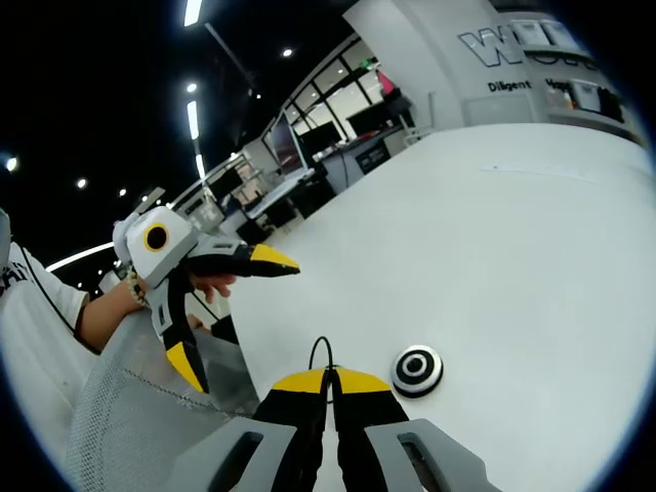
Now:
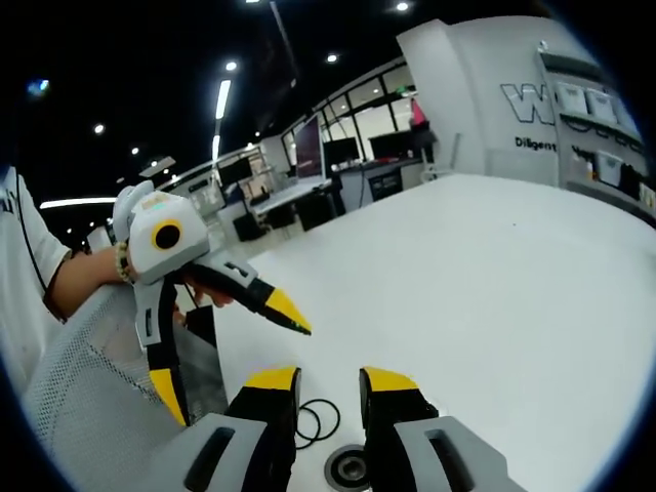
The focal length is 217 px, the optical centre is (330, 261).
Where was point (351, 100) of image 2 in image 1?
[319, 87]
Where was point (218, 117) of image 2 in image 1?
[194, 137]
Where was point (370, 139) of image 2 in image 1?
[348, 119]
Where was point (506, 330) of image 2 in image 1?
[502, 266]
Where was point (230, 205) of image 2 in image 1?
[229, 216]
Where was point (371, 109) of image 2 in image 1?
[341, 90]
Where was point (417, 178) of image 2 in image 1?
[401, 144]
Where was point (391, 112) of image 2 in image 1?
[360, 88]
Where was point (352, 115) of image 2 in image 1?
[324, 100]
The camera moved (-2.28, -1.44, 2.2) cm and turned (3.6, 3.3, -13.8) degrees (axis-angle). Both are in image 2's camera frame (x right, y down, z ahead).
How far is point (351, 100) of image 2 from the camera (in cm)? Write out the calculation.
Match in image 1: (319, 87)
Lens distortion: too large to triangulate
Depth by eye ≈ 306.0 cm
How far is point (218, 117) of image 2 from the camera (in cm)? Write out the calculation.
Match in image 1: (194, 137)
Lens distortion: too large to triangulate
Depth by eye ≈ 242.6 cm
